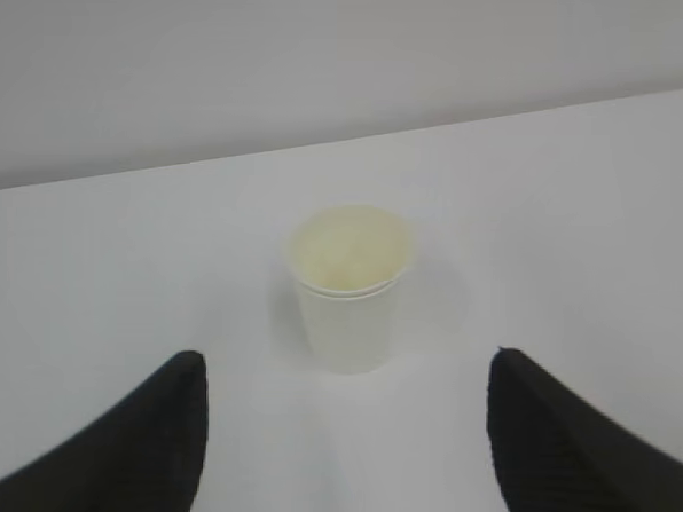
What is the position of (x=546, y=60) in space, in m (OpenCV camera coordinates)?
(0.201, -0.193, 0.555)

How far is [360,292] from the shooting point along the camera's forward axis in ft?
0.930

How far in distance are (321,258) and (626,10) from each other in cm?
41.5

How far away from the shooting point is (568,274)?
405 mm

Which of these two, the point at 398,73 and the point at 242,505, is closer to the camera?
the point at 242,505

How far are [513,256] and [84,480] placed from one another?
1.262 ft

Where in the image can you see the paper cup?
(348,288)

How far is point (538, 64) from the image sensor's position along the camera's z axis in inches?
21.92

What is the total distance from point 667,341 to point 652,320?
1.8 centimetres

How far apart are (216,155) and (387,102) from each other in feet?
0.581

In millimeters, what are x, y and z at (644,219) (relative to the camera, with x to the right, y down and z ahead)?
(236, -29, 445)

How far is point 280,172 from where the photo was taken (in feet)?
1.654

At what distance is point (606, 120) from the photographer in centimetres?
55.0

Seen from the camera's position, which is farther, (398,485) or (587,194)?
(587,194)

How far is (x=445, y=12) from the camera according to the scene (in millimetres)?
498

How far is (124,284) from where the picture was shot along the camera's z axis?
1.341 feet

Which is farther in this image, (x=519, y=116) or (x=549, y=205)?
(x=519, y=116)

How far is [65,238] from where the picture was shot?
1.464ft
